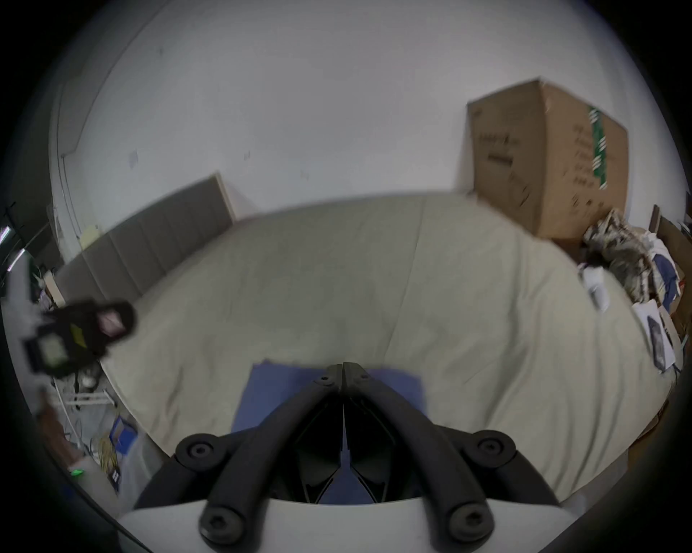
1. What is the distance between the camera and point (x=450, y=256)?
0.421 m.
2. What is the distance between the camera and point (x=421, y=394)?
0.208 m.
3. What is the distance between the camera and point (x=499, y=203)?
0.678 m.
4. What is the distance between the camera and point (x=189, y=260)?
0.747 m.
